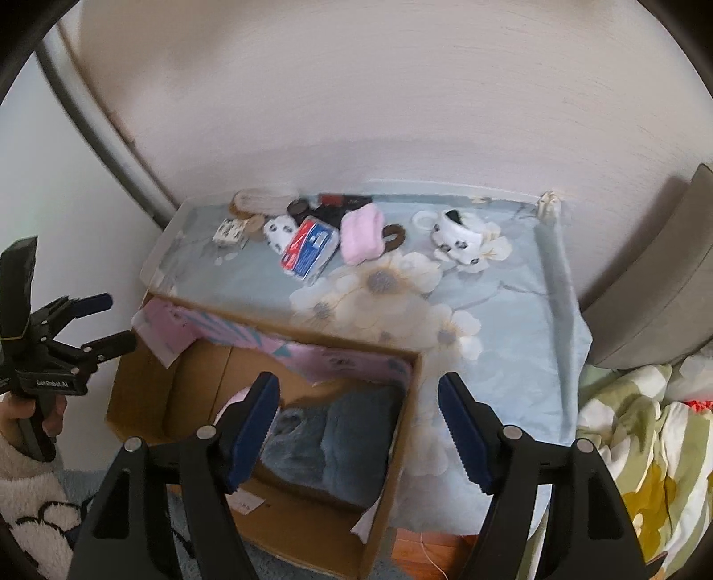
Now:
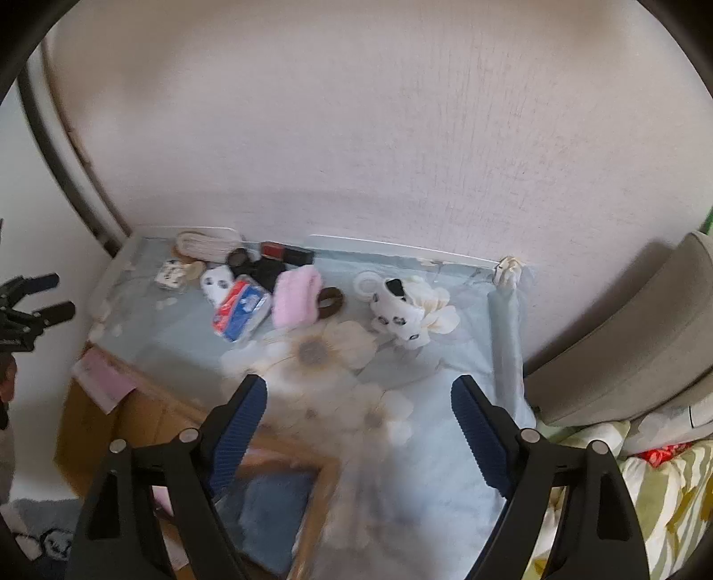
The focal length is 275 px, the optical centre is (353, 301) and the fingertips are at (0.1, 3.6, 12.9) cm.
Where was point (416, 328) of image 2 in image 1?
[476, 252]
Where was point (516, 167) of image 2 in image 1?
[546, 109]
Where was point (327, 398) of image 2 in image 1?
[400, 321]
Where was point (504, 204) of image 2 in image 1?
[540, 143]
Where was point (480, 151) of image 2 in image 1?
[514, 96]
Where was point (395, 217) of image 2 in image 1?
[445, 159]
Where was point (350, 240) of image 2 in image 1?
[406, 182]
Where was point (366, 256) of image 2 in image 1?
[421, 197]
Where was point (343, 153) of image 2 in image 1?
[397, 103]
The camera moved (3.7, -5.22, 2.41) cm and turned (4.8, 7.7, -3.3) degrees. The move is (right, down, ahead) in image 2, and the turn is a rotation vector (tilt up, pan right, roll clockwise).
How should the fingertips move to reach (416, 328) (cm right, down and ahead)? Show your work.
Match in image 1: (476, 252)
Lens distortion: too large to triangulate
Depth ≈ 30.7 cm
Right of the camera = (x - centre x) · depth / focal length = (416 - 353) · 30.7 / 275 = 7.0 cm
Down from the camera = (y - centre y) · depth / focal length = (328 - 301) · 30.7 / 275 = 3.0 cm
From the fingertips = (right, down, depth) - fingertips = (7.0, 3.0, 30.7) - (0.1, 3.6, 12.9) = (6.9, -0.6, 17.8) cm
Between the fingers? no
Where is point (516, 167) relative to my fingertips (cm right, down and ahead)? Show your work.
Match in image 1: (546, 109)
Lens distortion: too large to triangulate
Depth ≈ 20.7 cm
Right of the camera ≈ 15.7 cm
Down from the camera ≈ -13.0 cm
From the fingertips = (right, down, depth) - fingertips = (15.7, -13.0, 20.7) - (0.1, 3.6, 12.9) = (15.6, -16.6, 7.8) cm
Between the fingers? no
